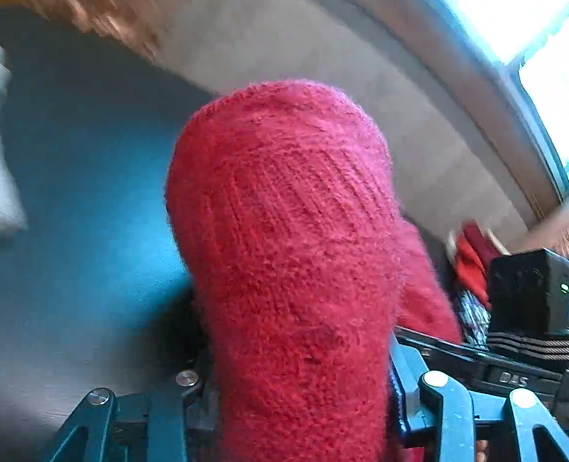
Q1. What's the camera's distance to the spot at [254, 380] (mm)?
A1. 71 millimetres

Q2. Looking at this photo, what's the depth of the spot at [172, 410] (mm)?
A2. 67 millimetres

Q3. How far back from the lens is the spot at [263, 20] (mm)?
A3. 557 millimetres

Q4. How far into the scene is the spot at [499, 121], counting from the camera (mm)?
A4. 675 millimetres

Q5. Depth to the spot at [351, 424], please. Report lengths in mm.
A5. 67 millimetres

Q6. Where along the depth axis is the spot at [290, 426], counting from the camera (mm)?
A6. 65 millimetres

